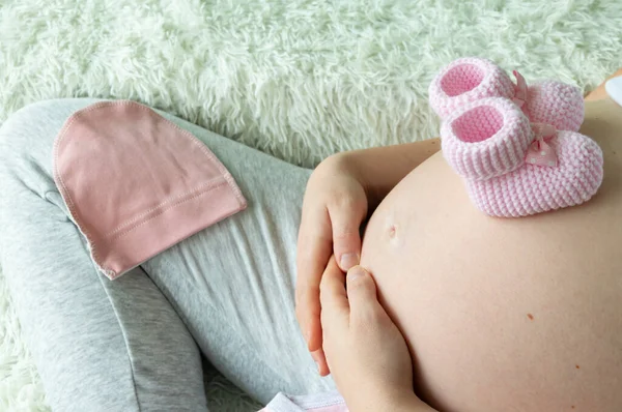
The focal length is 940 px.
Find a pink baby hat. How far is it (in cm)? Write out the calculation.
Position in the image: (137, 182)
Endpoints: (54, 145), (220, 219)
Size in the image = √((220 - 54)² + (219 - 145)²) = 182 px
Actual size ≈ 14.9 cm
Depth = focal length × actual size / size in the image = 940 × 14.9 / 182 = 77.0 cm
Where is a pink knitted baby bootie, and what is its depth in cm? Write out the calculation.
Position in the image: (517, 159)
Endpoints: (441, 133), (598, 186)
Size in the image = √((598 - 441)² + (186 - 133)²) = 166 px
Actual size ≈ 9.9 cm
Depth = focal length × actual size / size in the image = 940 × 9.9 / 166 = 56.1 cm
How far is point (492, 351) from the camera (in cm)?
57.7
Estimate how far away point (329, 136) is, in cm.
86.8
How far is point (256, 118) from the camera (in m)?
0.860
